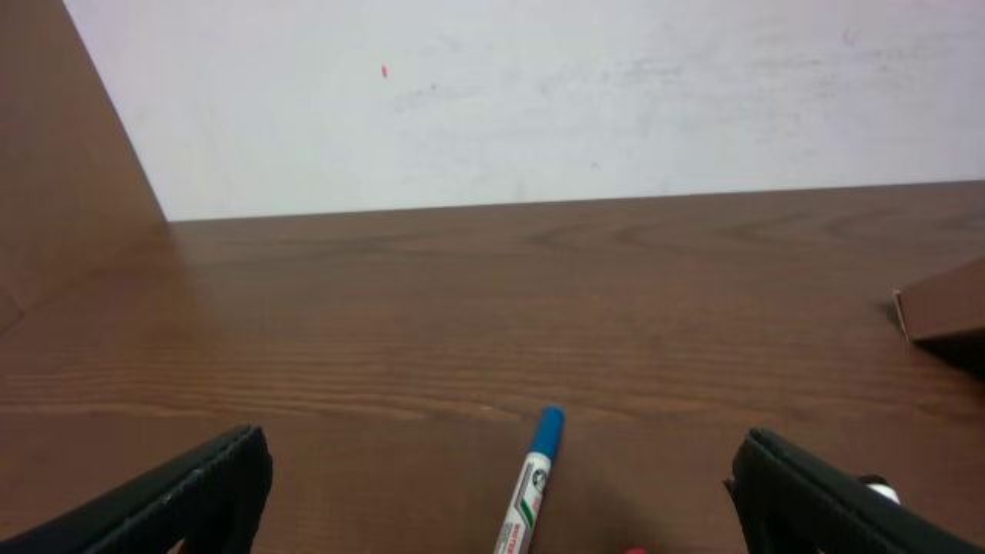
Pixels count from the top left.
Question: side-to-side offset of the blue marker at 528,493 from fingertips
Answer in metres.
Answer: Right: 0.017 m.

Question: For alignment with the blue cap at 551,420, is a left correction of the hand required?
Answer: No.

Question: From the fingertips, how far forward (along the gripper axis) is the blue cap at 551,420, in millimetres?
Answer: Roughly 164 mm.

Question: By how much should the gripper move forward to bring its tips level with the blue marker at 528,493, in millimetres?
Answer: Roughly 113 mm.

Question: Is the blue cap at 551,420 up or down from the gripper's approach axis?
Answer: Down.

